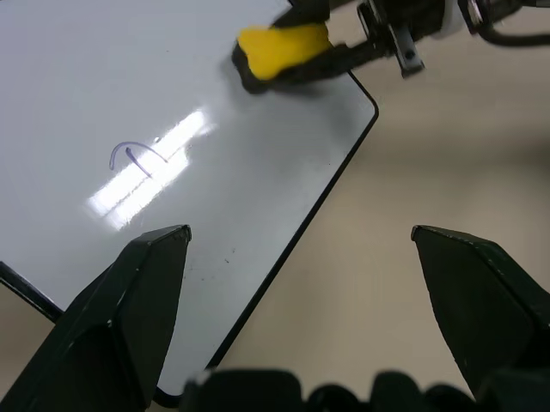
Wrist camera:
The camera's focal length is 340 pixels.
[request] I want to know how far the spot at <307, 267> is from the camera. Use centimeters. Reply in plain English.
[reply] The camera is separated from the spot at <307, 267> by 21.2 cm.
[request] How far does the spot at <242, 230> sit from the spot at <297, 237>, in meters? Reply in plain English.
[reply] Straight-line distance, the spot at <297, 237> to the spot at <242, 230>: 0.039 m.
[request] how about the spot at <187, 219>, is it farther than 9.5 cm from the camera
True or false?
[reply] true
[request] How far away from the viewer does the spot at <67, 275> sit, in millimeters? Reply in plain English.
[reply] The range from the camera to the spot at <67, 275> is 142 mm.
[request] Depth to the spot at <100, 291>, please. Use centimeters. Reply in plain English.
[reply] The spot at <100, 291> sits 6.4 cm from the camera.
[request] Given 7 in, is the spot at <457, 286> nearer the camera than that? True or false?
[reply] true
